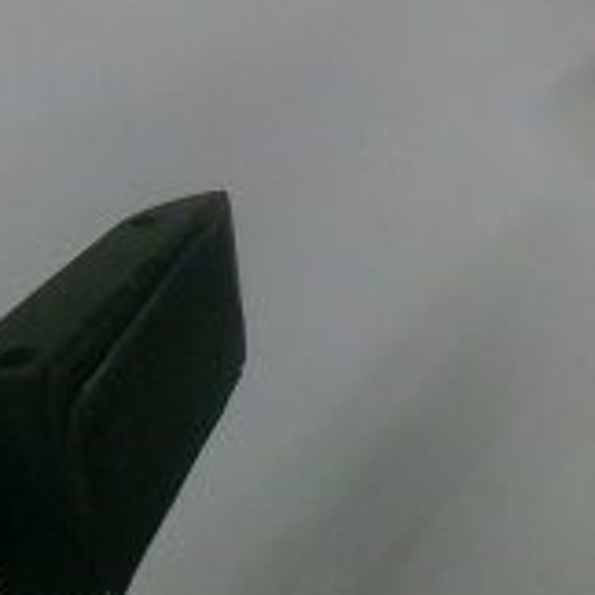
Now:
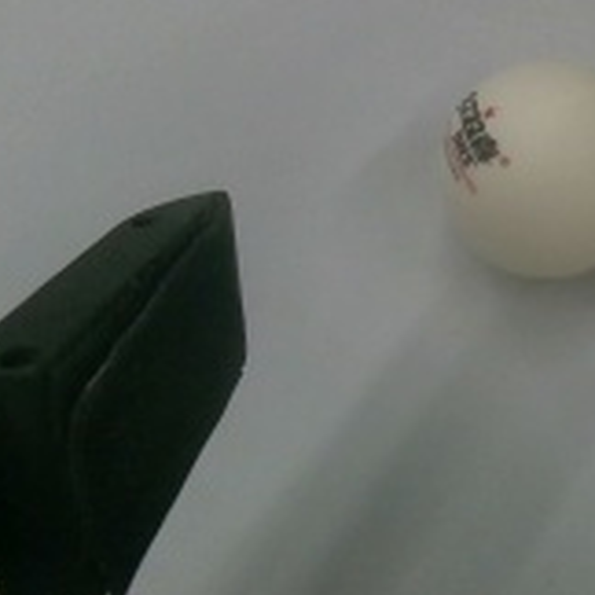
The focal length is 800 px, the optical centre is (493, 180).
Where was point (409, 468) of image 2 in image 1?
[592, 297]
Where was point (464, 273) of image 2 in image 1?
out of view
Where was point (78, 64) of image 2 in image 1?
out of view
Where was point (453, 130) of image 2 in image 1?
out of view
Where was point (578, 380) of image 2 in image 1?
out of view
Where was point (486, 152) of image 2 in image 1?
out of view
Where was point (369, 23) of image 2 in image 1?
out of view
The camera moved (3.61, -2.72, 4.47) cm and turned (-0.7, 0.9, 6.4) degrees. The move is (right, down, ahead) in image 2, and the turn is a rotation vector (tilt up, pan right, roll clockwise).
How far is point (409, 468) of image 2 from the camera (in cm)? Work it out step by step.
Same point in image 1: (592, 297)
Lens distortion: small
Without the rotation = (592, 297) rotated by (0.7, -0.9, -6.4) degrees = (591, 276)
Disparity in y = 276 - 468 = -192 px
Pixels from centre = 276 - 180 = 96 px
Depth = (focal length × move down - pixels from centre × move ahead) / disparity = (800 × (-2.72) - 96 × 4.47) / (-192) = (-2176 - 429.12) / (-192) = -2605.12 / (-192) = 13.6 cm
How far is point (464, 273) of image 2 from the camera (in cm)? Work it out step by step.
Same point in image 1: out of view, so can't triangulate
Depth by eye ≈ 15.7 cm
